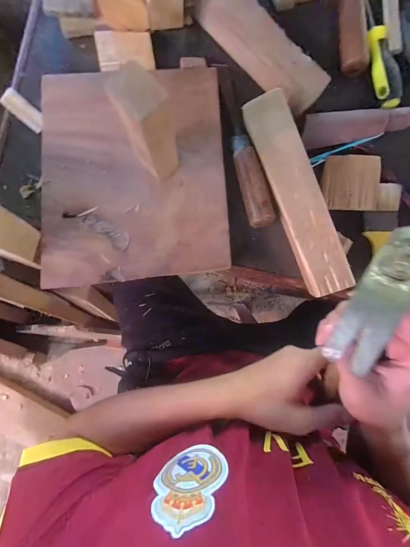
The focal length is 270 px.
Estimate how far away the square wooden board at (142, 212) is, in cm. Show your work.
Endpoints: (99, 72), (99, 284)
Physical size ~ 25.9 cm
Size in pixels = 284 - 72 = 212 px
Distance from the camera = focal length * physical size / size in pixels = 270 * 25.9 / 212 = 33.0 cm
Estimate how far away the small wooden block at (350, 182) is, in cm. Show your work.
Endpoints: (320, 182), (380, 182)
Physical size ~ 7.6 cm
Size in pixels = 380 - 320 = 60 px
Distance from the camera = focal length * physical size / size in pixels = 270 * 7.6 / 60 = 34.2 cm
